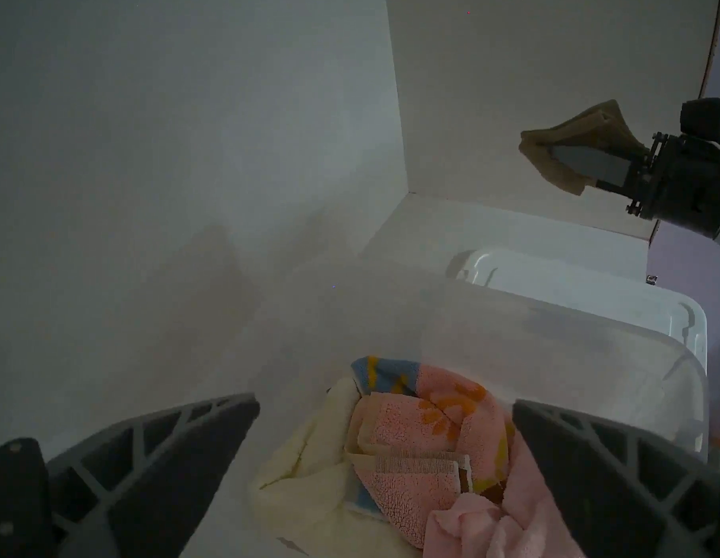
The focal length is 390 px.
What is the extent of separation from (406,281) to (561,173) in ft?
0.623

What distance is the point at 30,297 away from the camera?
0.308m

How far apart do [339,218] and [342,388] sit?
32.4 cm

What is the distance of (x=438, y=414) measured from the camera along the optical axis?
1.467ft

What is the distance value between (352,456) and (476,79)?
639 mm

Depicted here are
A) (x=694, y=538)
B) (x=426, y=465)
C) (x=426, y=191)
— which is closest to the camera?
(x=694, y=538)

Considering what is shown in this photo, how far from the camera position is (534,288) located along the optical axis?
631 mm

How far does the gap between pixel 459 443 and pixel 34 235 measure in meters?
0.465

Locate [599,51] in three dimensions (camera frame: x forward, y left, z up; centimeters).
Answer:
(51.7, -35.9, 34.8)

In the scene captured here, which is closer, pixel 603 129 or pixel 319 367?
pixel 603 129

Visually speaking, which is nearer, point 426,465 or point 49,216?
point 49,216

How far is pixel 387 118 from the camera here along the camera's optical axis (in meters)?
0.752

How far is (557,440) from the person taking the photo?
83mm

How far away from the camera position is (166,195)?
1.329 feet

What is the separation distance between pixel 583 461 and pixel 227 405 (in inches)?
3.29

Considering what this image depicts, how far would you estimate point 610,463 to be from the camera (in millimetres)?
66

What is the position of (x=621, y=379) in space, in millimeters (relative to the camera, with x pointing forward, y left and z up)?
(334, -249, -95)

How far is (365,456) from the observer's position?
1.326 ft

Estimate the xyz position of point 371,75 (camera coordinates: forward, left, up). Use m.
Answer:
(0.666, -0.018, 0.359)

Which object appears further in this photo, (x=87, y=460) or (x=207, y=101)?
(x=207, y=101)

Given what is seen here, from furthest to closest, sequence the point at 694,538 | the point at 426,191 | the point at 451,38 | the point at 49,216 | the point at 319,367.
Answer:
the point at 426,191 > the point at 451,38 > the point at 319,367 > the point at 49,216 > the point at 694,538

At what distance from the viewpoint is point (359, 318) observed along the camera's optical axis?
1.585 feet

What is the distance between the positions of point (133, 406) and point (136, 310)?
0.377ft
